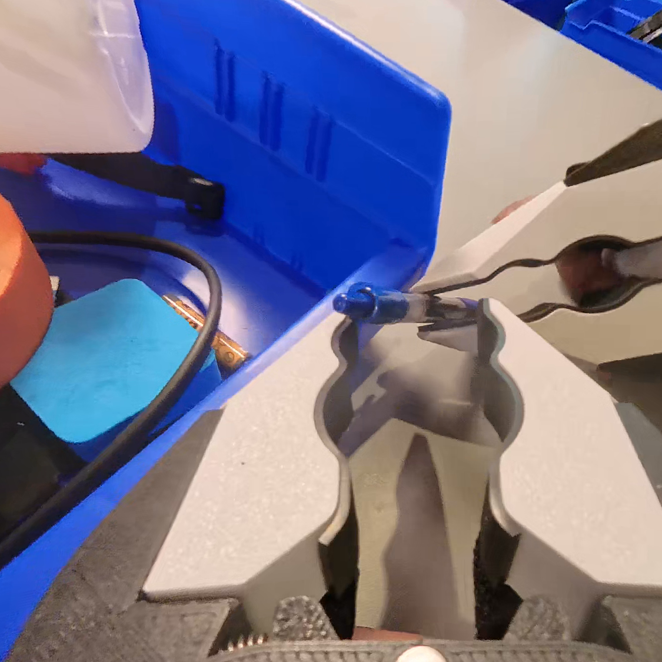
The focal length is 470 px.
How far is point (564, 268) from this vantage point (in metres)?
0.209

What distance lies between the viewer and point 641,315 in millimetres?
148

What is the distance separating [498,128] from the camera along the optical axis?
347 millimetres

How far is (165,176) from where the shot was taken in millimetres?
226

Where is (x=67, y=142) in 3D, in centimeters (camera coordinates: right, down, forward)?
(-8.3, -6.2, 18.3)

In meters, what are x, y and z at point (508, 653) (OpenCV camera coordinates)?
(0.020, 0.036, 0.047)

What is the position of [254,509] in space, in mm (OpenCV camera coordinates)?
(-11, 28, 76)

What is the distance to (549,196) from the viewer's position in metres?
0.153

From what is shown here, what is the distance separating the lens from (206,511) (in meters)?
0.077

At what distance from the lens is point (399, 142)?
0.165 meters

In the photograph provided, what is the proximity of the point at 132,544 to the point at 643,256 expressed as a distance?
19.2cm

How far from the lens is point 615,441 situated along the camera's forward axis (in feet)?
0.248

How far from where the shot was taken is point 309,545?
0.068 meters
